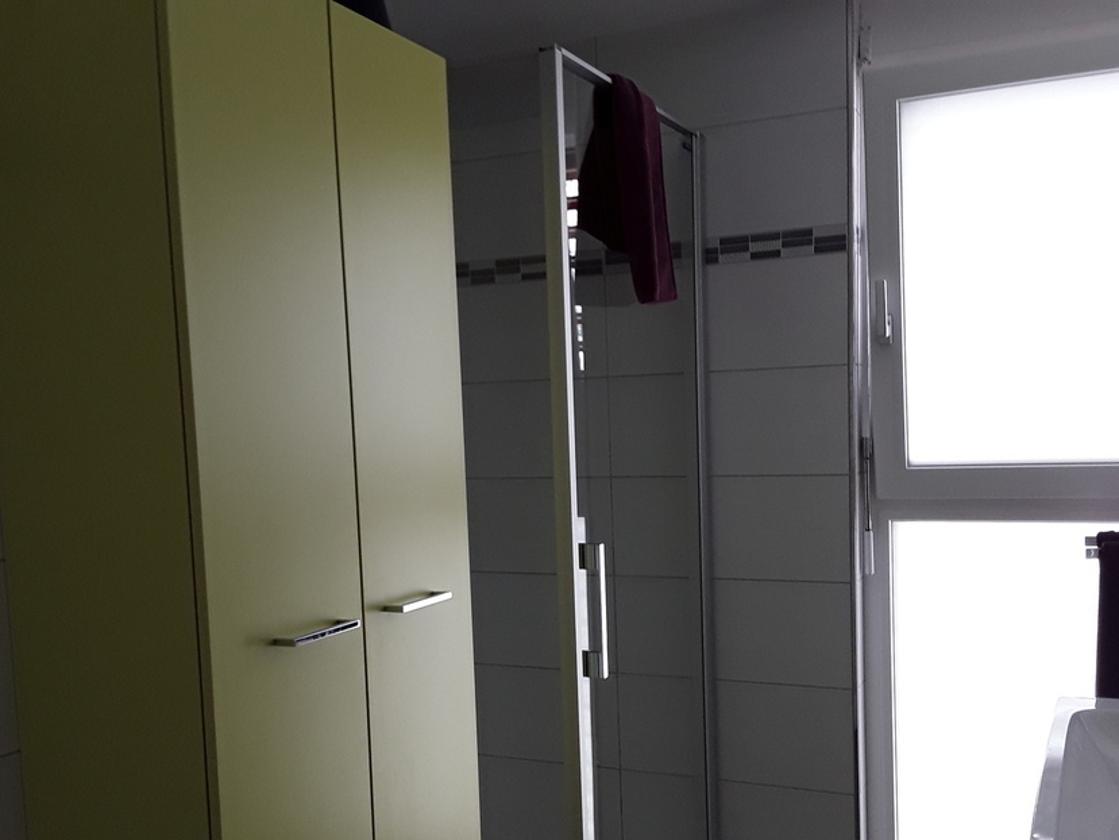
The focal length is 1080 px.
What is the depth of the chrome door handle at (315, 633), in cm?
146.0
